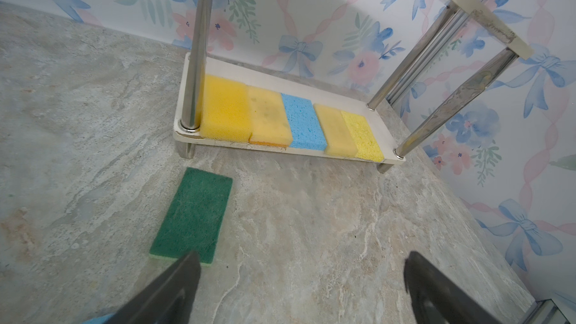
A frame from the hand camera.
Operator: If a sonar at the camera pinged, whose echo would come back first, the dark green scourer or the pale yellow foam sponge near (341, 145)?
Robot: the dark green scourer
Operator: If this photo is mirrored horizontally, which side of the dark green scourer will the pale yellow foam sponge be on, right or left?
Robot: left
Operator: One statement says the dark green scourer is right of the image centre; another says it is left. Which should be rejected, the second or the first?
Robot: the first
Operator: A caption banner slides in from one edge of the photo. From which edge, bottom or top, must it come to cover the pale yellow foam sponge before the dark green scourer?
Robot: top
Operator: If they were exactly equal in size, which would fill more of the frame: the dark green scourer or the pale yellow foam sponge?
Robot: the dark green scourer
